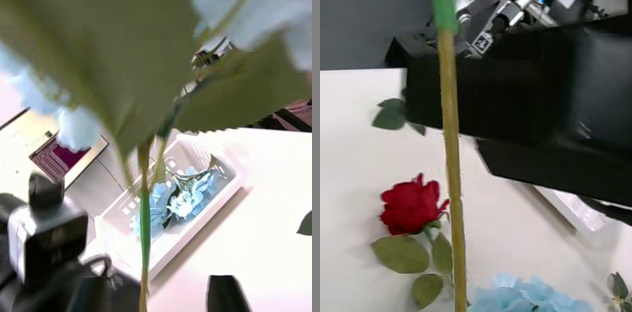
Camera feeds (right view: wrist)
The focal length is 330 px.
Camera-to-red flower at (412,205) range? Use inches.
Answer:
Approximately 15.0 inches
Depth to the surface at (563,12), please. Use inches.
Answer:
Approximately 117.4 inches
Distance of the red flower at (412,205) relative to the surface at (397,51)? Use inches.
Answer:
Approximately 81.5 inches
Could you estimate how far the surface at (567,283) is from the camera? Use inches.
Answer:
Approximately 20.8 inches
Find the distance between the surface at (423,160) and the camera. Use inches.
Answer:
Approximately 21.4 inches
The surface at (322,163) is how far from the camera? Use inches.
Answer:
Approximately 16.5 inches
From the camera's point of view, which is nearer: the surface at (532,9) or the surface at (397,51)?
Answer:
The surface at (397,51)
